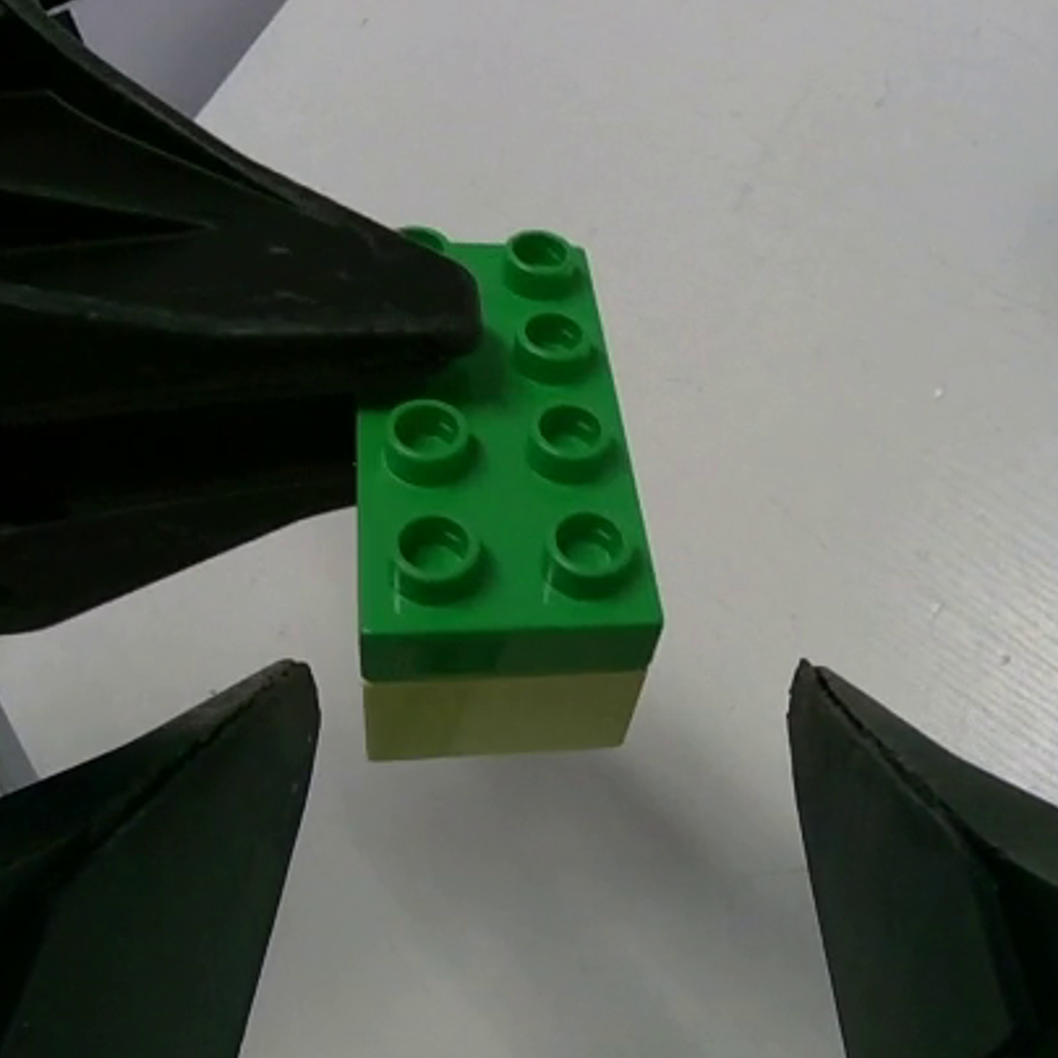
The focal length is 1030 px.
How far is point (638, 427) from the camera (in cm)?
37.7
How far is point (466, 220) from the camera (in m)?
0.460
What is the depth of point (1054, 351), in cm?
31.4
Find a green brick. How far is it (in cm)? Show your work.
Pixel: (502, 523)
Endpoints: (359, 457), (625, 448)
Size in pixels = sqrt((625 - 359)^2 + (457 - 448)^2) = 266 px
Physical size: about 3.1 cm
Distance = focal length * physical size / size in pixels = 1030 * 3.1 / 266 = 12.0 cm
